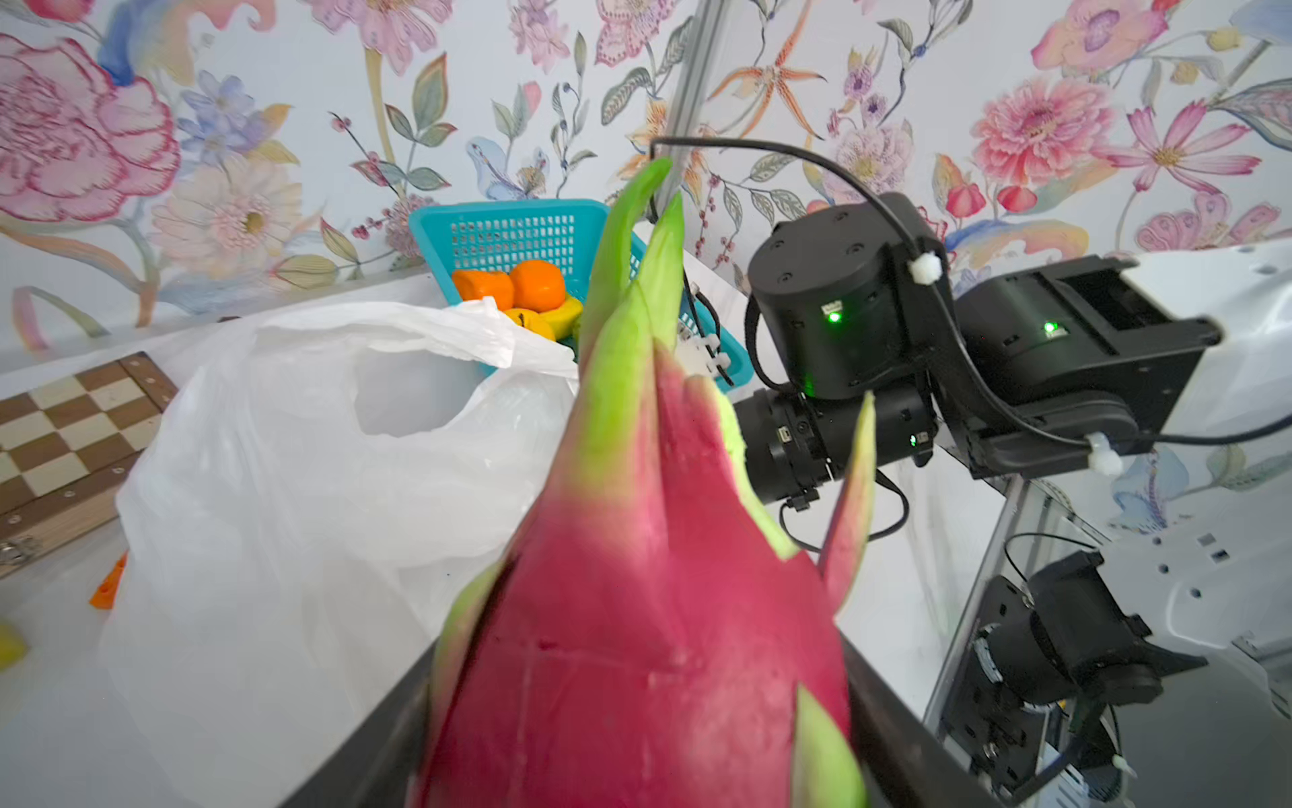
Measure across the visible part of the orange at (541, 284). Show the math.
True size ≈ 6.3 cm
Opposite edges: (515, 288), (563, 282)
Size in pixels = √((563 - 515)² + (288 - 282)²) = 48 px
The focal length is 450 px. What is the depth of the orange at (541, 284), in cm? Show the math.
Depth = focal length × true size / size in pixels = 450 × 6.3 / 48 = 59.1 cm
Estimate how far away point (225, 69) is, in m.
0.412
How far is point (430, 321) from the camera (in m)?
0.205
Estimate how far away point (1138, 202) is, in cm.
48.3
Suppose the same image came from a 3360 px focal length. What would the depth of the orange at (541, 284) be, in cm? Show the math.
Depth = focal length × true size / size in pixels = 3360 × 6.3 / 48 = 441.0 cm
